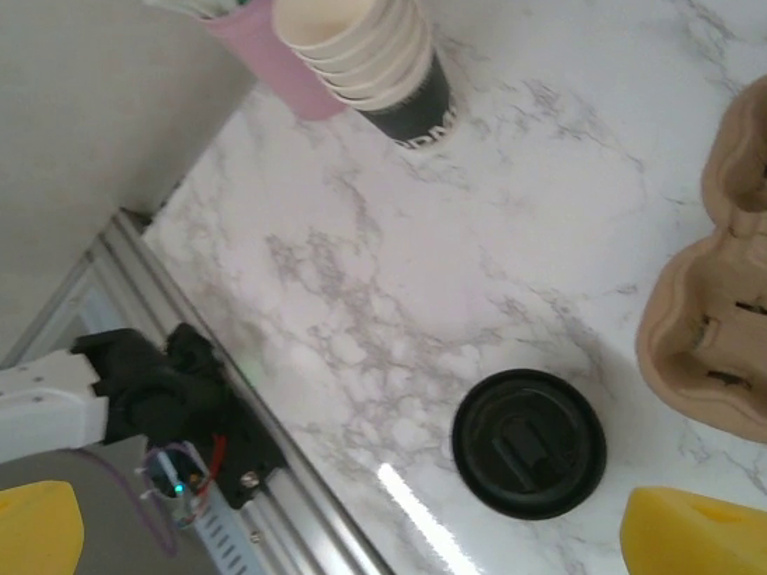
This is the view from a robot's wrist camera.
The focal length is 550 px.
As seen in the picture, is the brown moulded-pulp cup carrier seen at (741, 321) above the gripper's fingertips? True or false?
true
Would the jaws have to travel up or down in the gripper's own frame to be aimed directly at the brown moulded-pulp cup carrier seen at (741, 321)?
down
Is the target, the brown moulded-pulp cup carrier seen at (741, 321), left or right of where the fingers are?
right
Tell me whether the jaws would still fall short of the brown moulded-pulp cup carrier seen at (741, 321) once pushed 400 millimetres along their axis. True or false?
false
